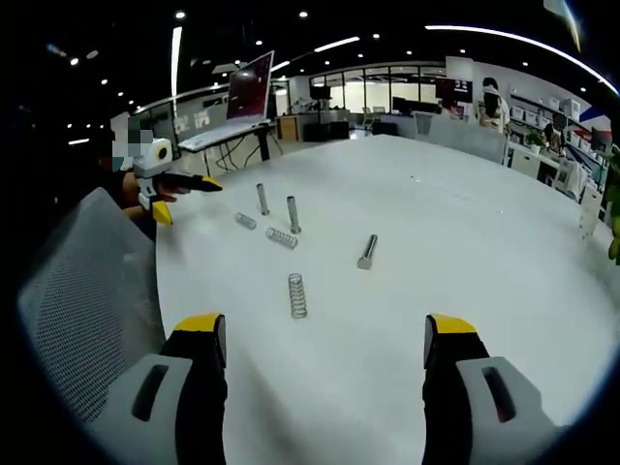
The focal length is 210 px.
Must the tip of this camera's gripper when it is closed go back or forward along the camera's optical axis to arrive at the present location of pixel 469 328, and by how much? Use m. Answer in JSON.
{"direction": "back", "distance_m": 0.051}

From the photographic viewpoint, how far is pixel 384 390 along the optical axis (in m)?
0.12

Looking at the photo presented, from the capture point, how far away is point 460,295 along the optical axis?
0.577 feet

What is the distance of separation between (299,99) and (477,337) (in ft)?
20.26

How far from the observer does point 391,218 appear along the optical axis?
0.32 metres

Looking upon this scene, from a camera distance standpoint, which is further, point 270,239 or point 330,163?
point 330,163

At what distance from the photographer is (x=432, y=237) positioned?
26.7 centimetres

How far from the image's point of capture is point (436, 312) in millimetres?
167

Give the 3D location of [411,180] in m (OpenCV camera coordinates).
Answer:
(0.229, -0.119, 0.456)

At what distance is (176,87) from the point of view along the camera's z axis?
365.3 centimetres

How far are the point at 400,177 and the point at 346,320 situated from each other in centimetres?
41.1

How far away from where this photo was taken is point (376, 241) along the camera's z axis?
0.27 metres

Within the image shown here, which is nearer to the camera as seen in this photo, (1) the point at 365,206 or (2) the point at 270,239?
(2) the point at 270,239

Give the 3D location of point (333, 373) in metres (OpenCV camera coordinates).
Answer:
(0.013, 0.116, 0.135)

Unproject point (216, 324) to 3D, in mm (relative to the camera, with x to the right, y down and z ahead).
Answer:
(-52, 49, 88)

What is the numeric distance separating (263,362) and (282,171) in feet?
1.74

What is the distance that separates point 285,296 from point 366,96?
6.01m

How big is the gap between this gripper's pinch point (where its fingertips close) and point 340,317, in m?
0.06

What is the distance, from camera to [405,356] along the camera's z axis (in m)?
0.14

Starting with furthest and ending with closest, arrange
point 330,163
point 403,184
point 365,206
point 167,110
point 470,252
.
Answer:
1. point 167,110
2. point 330,163
3. point 403,184
4. point 365,206
5. point 470,252

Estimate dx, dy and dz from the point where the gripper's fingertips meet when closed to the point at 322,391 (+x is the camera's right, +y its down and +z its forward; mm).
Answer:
(-1, 64, -4)

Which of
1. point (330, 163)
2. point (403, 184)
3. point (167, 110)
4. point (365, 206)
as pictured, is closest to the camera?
point (365, 206)

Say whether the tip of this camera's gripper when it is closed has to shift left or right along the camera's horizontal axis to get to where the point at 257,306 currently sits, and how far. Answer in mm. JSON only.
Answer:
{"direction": "left", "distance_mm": 68}

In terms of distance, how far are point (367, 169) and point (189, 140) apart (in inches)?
23.79

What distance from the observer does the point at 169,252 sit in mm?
295

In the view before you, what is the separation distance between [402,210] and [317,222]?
151 mm

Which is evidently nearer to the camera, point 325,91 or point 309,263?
point 309,263
